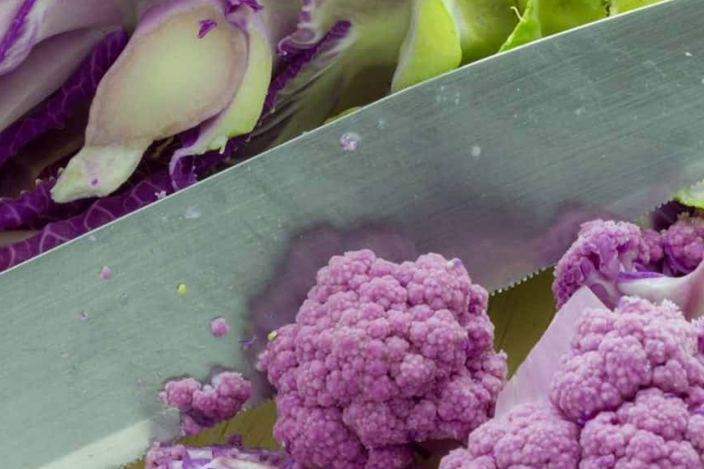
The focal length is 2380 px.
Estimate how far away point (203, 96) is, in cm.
40.8
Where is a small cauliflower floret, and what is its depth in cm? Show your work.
Position in the image: (382, 365)
Edge pixels: (280, 441), (482, 289)
Apparent size = √((482 - 280)² + (441 - 289)²) = 253 px
Real size ≈ 4.1 cm
Distance = focal length × real size / apparent size = 2380 × 4.1 / 253 = 38.6 cm
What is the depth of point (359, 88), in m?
0.435
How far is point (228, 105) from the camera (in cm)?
40.9
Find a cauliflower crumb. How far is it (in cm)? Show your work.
Position in the image: (205, 399)
Edge pixels: (162, 403), (251, 391)
Apparent size = √((251 - 162)² + (403 - 391)²) = 90 px
Real size ≈ 1.5 cm
Distance = focal length × real size / apparent size = 2380 × 1.5 / 90 = 39.7 cm
